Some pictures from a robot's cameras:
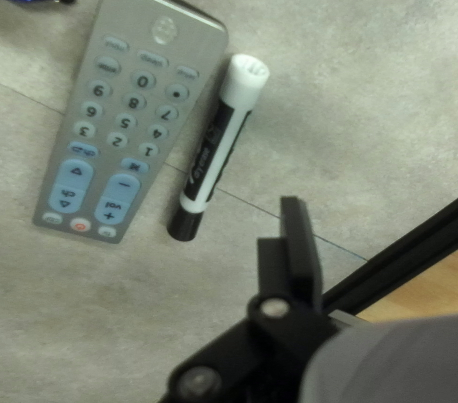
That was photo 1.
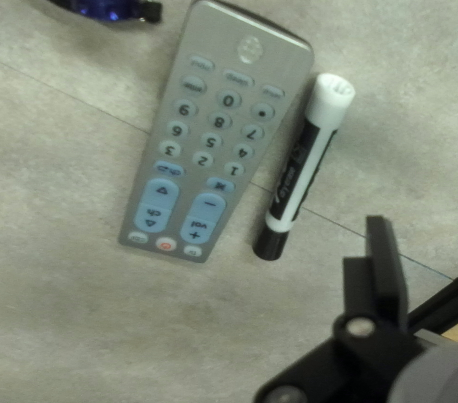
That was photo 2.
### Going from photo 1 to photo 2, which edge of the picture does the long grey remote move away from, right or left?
left

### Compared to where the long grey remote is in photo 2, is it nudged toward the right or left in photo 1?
left

